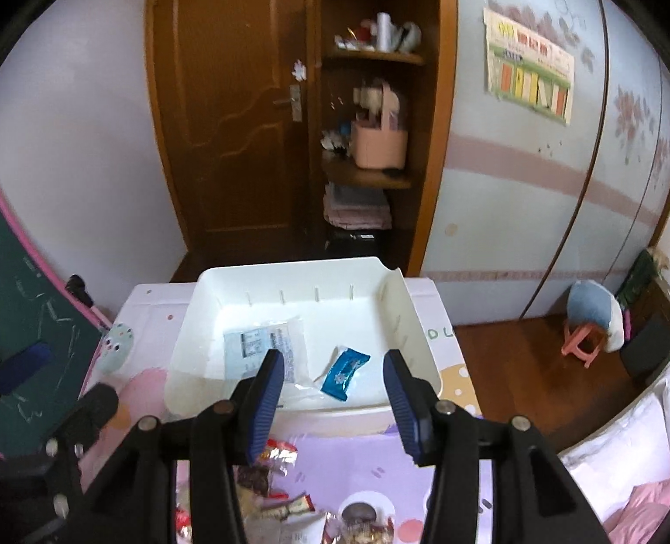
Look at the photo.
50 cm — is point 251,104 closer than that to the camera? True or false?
False
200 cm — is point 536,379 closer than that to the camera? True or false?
True
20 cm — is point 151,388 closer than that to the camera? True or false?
False
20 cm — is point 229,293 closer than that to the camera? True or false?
False
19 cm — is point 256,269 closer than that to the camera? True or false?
False
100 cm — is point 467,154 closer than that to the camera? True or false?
True
